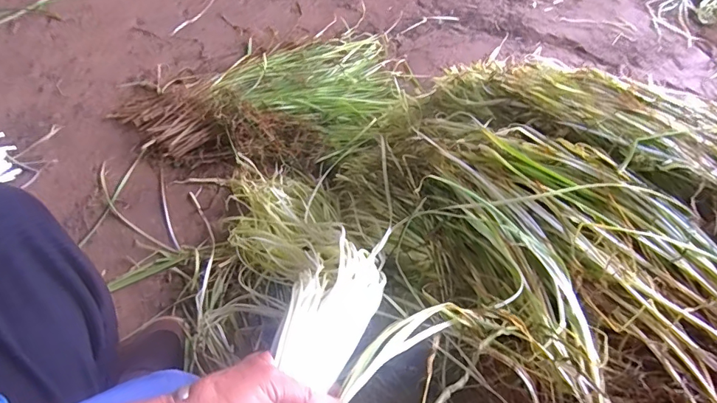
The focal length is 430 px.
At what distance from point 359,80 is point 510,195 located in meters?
0.532

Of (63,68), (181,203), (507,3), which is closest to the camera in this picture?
(181,203)

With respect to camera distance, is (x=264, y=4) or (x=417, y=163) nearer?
(x=417, y=163)

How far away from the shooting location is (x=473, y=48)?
1.088 metres

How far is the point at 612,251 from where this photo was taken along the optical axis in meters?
0.480

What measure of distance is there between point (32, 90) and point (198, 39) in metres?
0.346

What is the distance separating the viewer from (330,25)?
3.509ft

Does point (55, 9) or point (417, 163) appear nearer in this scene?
point (417, 163)

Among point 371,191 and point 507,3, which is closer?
point 371,191

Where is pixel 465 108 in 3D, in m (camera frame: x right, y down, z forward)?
(0.169, -0.147, 0.691)

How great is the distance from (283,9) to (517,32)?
1.970ft

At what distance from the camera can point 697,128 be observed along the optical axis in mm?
545

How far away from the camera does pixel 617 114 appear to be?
581 millimetres

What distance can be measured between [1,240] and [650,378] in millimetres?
583

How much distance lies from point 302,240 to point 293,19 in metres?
0.643

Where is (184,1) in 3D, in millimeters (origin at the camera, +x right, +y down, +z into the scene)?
(-432, -496, 1080)

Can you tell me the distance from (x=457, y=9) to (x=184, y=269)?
928 millimetres

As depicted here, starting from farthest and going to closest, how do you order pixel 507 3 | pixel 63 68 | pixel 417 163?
pixel 507 3, pixel 63 68, pixel 417 163

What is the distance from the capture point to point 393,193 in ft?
2.158

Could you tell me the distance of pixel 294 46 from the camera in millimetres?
995

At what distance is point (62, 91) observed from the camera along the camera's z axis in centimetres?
89.3

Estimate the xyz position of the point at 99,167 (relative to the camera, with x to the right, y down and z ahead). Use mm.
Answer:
(-483, -63, 812)

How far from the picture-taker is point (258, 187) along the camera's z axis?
0.785 metres
